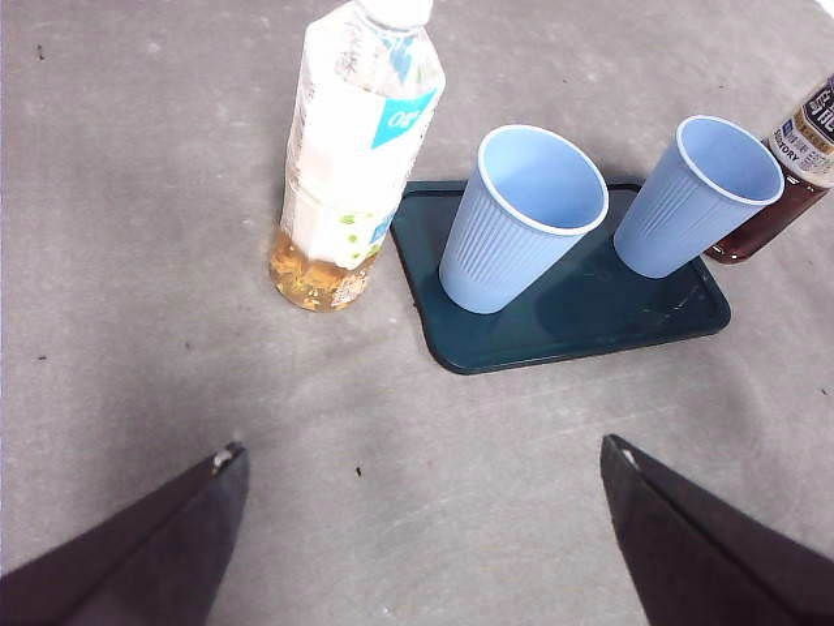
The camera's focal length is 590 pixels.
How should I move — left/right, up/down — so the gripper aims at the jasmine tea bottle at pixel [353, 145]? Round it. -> 3 centimetres to the left and 5 centimetres up
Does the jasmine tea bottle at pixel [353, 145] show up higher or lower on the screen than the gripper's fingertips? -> higher
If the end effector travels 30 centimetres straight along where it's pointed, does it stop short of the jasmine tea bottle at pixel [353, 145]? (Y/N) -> N
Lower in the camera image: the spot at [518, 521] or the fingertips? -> the spot at [518, 521]
